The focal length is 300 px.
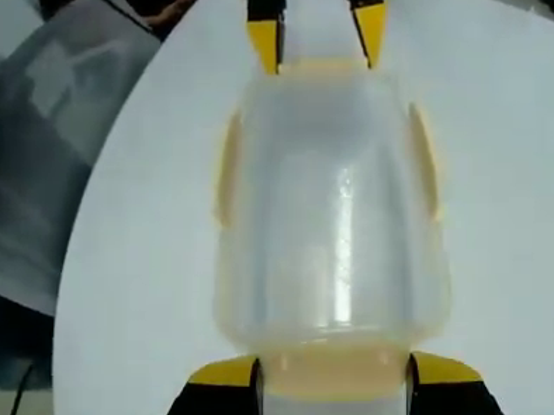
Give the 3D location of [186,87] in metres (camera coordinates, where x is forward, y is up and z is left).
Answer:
(0.339, 0.147, 0.118)

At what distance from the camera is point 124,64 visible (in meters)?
0.383

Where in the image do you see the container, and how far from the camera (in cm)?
[332,213], 20.5 cm

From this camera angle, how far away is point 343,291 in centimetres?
17.5

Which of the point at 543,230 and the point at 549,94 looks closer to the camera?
the point at 543,230

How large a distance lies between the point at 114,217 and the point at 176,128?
113 millimetres

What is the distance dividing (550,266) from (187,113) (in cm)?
39.7

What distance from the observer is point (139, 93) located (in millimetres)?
355

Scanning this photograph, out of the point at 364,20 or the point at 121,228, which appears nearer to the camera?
the point at 364,20

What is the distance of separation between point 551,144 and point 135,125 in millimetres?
498

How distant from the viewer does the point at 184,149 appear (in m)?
0.286

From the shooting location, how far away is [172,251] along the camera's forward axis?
0.769 feet

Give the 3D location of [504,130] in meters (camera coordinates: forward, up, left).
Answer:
(0.250, 0.090, -0.245)

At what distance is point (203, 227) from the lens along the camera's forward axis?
0.241 m

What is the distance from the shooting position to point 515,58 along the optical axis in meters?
0.321

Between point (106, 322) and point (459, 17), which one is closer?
point (106, 322)

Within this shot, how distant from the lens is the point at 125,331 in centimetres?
20.7

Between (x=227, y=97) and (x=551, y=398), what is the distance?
17.01 inches
